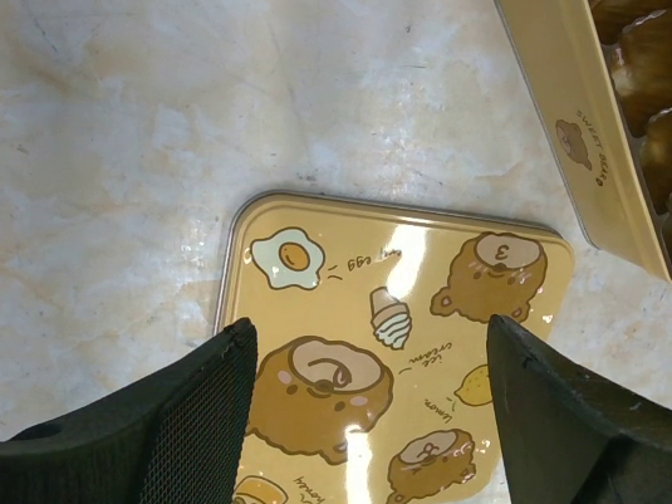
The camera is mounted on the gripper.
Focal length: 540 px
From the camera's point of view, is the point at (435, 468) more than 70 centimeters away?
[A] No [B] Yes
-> A
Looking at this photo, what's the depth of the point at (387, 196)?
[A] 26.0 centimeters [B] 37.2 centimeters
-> A
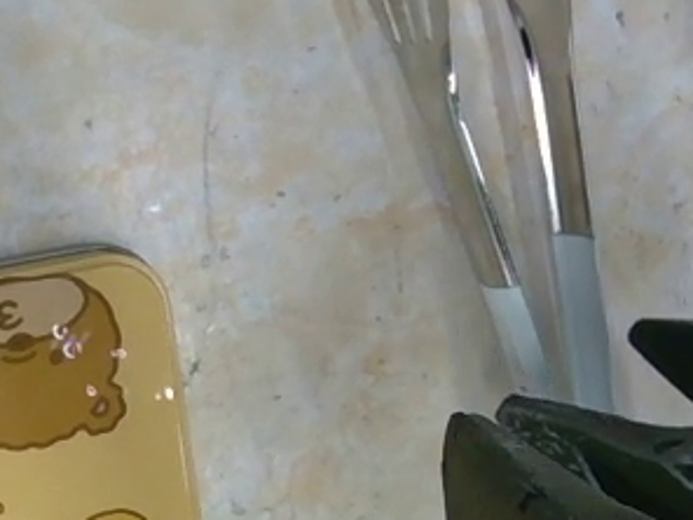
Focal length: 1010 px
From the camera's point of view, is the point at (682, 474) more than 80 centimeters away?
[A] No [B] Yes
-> A
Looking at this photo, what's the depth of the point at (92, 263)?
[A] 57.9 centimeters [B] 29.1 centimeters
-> B
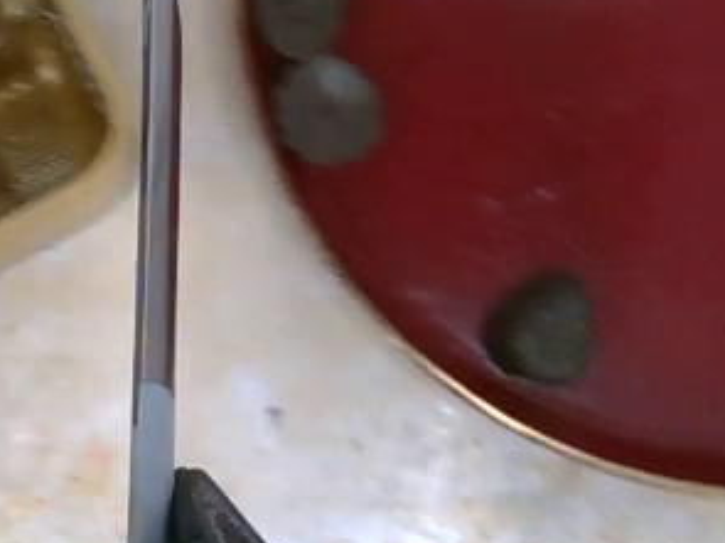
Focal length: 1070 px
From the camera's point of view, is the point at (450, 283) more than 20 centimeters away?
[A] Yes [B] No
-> A
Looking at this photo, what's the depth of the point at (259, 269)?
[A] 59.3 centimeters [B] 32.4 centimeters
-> B
